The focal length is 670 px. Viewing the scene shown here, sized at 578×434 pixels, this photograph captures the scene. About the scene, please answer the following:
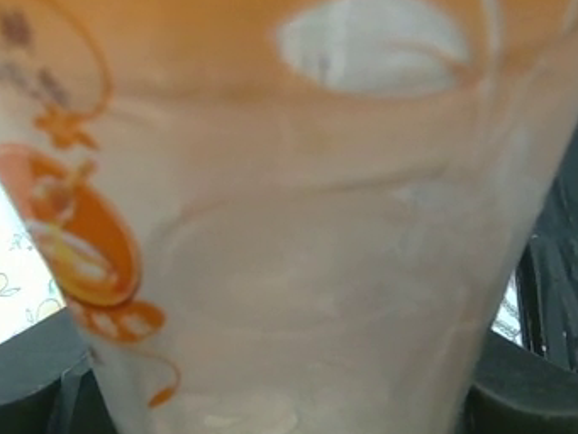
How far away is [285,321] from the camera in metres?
0.057

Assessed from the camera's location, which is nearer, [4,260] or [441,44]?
[441,44]

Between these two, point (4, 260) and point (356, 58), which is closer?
point (356, 58)

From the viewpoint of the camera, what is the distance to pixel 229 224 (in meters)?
0.052

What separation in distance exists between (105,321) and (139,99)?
0.023 metres

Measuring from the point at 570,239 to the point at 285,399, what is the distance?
0.259 metres

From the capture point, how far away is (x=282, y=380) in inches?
2.43

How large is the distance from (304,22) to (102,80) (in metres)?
0.014

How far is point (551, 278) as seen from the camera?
0.284 m

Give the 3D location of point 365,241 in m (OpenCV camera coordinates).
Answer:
(0.006, 0.002, 0.054)

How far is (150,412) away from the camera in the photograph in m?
0.066

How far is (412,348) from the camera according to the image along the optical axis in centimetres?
6.2

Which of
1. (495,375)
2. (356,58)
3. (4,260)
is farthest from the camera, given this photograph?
(4,260)

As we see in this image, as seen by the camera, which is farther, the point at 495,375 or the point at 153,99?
the point at 495,375

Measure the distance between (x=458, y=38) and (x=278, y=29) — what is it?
0.042ft

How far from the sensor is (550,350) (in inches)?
10.60

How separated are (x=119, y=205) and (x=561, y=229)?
0.908ft

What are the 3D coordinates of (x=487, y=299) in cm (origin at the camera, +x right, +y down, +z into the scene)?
(1.9, 0.8, 6.3)

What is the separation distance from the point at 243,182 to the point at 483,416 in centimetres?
3.6

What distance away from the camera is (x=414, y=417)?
0.224 ft

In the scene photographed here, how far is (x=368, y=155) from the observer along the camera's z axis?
1.94 inches

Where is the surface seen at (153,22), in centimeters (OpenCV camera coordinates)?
(-0.9, -1.3, 4.3)

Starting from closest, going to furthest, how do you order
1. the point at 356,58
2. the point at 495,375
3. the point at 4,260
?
the point at 356,58 → the point at 495,375 → the point at 4,260
